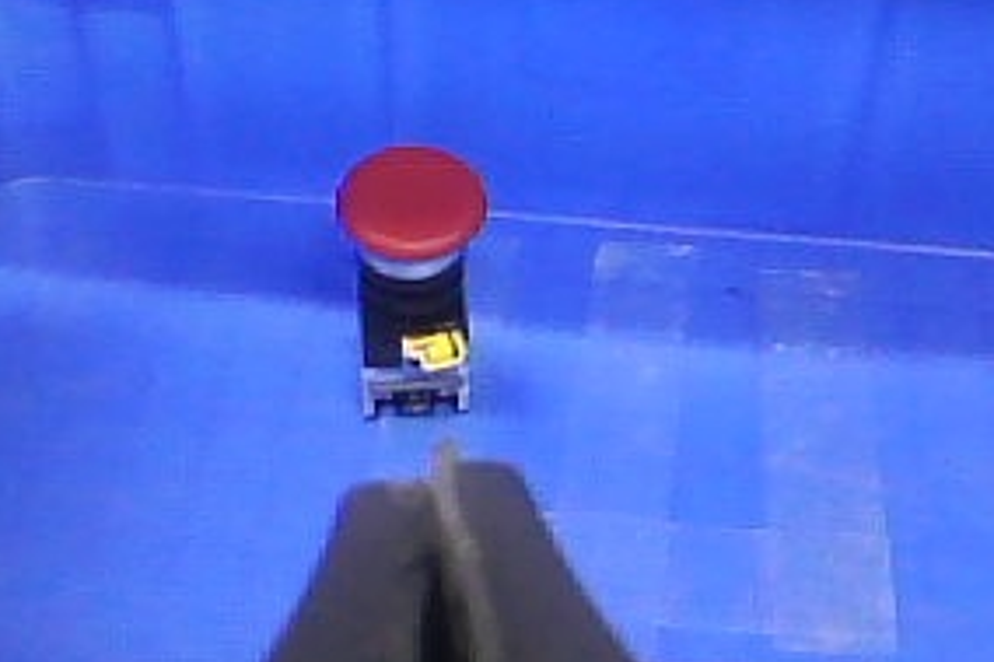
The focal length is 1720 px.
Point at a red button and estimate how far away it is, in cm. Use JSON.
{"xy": [407, 201], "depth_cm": 44.2}
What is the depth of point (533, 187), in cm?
52.7
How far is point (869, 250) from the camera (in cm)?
52.2
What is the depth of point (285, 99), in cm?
51.8
